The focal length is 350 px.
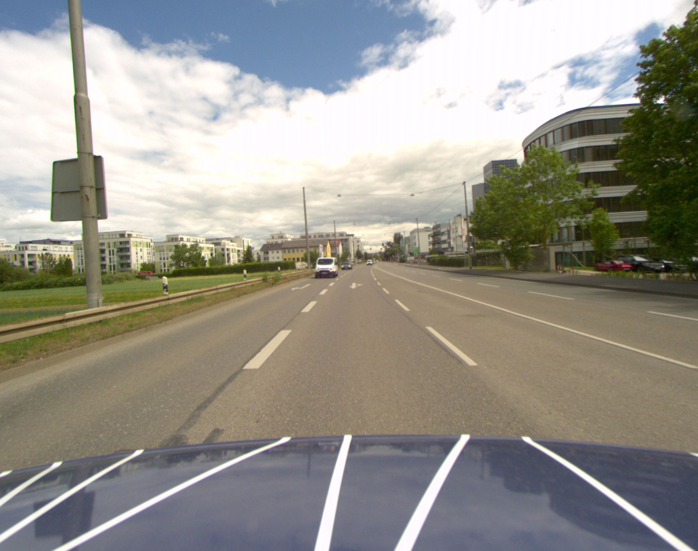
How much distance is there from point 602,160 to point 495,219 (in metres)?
29.2

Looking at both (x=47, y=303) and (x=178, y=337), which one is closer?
(x=178, y=337)

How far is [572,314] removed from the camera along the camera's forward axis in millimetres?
9713

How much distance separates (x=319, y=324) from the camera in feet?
30.9

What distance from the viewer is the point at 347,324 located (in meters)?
9.38

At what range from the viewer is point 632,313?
31.4 feet

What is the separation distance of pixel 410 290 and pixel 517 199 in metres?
16.3

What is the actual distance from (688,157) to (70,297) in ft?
200

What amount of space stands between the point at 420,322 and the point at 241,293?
10160 mm

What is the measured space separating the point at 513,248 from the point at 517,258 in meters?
1.85

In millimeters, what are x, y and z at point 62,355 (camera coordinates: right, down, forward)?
(-4955, 1383, 6066)

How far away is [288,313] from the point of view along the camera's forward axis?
1166 centimetres

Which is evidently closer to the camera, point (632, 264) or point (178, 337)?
point (178, 337)

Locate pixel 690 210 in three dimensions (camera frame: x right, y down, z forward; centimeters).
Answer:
(1476, -279, 1490)

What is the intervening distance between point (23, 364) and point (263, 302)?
952 centimetres

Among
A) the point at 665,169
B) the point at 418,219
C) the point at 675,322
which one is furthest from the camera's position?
the point at 418,219

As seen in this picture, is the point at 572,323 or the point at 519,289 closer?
the point at 572,323

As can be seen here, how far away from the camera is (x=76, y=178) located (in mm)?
7743

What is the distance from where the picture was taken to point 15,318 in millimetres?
24946

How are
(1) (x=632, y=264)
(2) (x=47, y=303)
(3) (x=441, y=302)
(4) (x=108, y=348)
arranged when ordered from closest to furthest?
(4) (x=108, y=348) < (3) (x=441, y=302) < (1) (x=632, y=264) < (2) (x=47, y=303)

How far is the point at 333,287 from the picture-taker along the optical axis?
22.0 m

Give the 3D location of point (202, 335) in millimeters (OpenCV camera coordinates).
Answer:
(-3500, 1434, 8393)

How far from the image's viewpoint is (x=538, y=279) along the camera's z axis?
20896 millimetres
